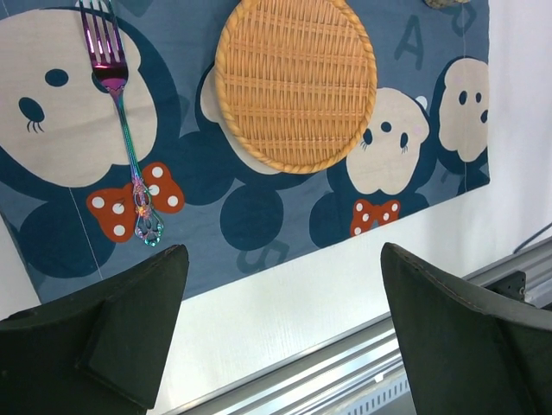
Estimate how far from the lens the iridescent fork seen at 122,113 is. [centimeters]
28.5 centimeters
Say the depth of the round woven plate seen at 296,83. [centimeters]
34.0 centimeters
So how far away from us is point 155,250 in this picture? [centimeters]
32.0 centimeters
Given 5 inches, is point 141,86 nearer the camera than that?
No
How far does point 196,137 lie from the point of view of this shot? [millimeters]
314 millimeters
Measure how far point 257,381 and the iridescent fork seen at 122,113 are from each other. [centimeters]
33.4 centimeters
